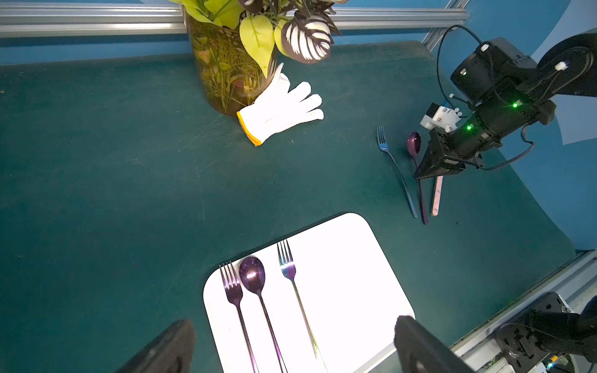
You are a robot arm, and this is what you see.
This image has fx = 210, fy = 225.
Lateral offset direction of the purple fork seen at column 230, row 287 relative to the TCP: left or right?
left
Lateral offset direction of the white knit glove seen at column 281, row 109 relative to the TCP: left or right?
left
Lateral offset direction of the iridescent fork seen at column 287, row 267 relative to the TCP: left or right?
left
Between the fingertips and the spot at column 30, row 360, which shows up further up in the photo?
the fingertips
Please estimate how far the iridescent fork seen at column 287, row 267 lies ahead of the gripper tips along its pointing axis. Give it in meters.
~0.198 m
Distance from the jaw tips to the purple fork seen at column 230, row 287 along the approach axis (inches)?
~6.5 in
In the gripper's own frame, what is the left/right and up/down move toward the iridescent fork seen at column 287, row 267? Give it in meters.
left 0.011 m, down 0.160 m
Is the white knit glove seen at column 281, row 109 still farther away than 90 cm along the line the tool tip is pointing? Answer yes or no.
no
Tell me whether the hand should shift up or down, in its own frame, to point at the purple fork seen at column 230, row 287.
down
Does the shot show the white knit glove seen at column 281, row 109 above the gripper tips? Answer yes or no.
yes
